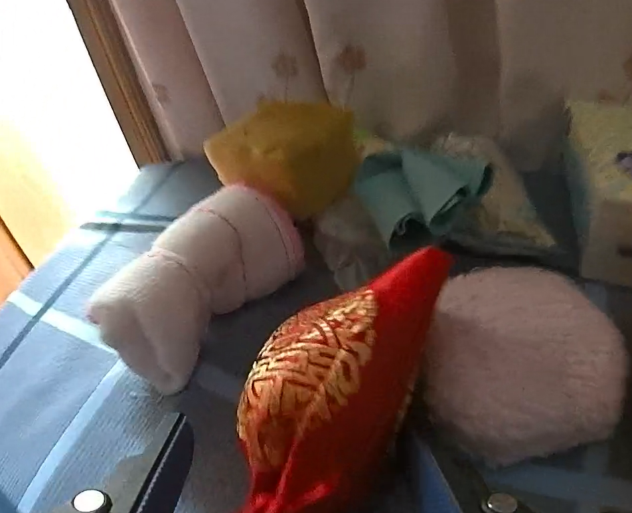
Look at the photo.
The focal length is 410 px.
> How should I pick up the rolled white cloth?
Grip it gently around the middle so it doesn't unroll.
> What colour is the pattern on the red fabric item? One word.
Gold
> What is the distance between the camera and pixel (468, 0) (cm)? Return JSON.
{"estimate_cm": 19.7}
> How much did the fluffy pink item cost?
I can't tell its price from a photo.
